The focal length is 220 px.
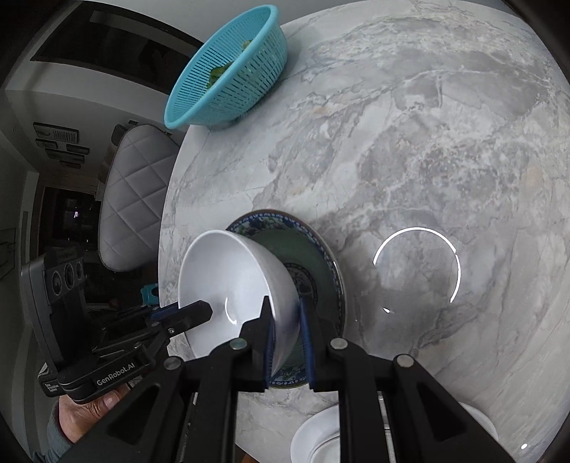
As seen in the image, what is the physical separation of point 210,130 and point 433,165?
0.37 meters

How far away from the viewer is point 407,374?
0.197ft

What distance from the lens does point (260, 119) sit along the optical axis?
26.8 cm

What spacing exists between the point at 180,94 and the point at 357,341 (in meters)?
0.48

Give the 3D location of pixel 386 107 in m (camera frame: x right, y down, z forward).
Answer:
(0.098, -0.137, 0.166)

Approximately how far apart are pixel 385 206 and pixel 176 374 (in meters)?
0.18

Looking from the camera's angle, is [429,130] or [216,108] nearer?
[429,130]

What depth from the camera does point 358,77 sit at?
0.18 m

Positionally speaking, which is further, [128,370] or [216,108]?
[216,108]

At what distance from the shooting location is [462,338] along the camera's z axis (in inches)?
4.60

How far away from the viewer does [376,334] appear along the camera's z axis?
0.529 ft

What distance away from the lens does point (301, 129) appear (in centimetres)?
22.5

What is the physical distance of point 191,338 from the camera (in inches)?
6.61

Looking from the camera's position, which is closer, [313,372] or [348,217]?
[313,372]

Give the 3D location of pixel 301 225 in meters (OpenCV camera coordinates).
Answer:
(0.011, -0.014, 0.153)

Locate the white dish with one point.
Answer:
(316,438)

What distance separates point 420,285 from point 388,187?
0.277ft

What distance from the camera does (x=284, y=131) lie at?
24.0cm
